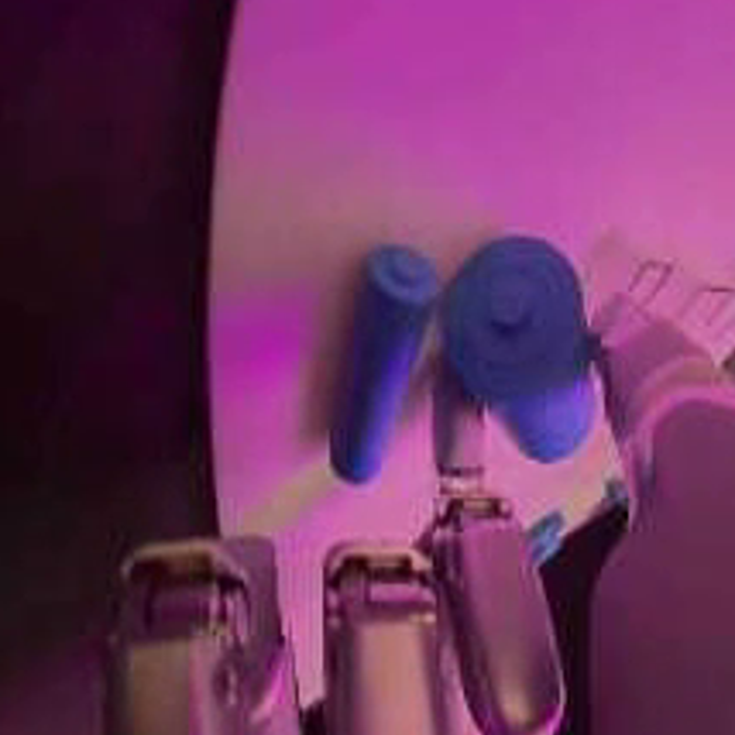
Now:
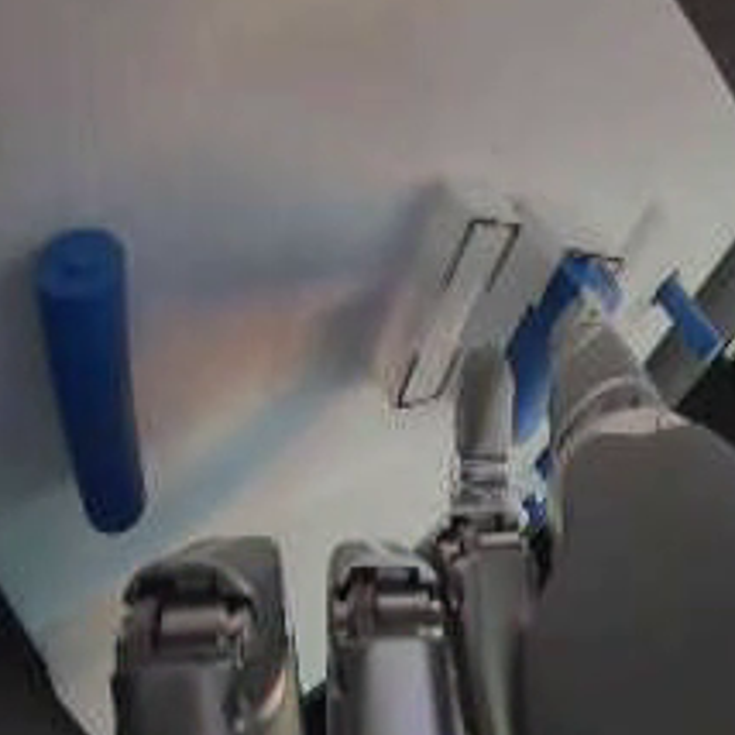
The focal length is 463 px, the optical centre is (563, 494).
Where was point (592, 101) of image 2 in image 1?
[727, 163]
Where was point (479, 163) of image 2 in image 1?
[647, 212]
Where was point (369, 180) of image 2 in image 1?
[578, 223]
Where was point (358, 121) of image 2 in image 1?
[583, 182]
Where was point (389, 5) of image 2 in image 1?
[621, 101]
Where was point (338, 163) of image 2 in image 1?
[563, 210]
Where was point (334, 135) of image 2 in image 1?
[566, 191]
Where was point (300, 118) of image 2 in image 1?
[549, 177]
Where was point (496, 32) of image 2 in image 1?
[678, 120]
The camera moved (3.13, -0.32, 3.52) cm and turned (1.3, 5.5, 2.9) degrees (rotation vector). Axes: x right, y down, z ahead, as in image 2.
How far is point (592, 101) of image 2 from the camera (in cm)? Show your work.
In image 1: (727, 163)
Lens distortion: too large to triangulate
Depth by eye ≈ 11.5 cm
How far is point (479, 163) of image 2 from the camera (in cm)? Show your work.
In image 1: (647, 212)
Lens distortion: too large to triangulate
Depth by eye ≈ 10.5 cm
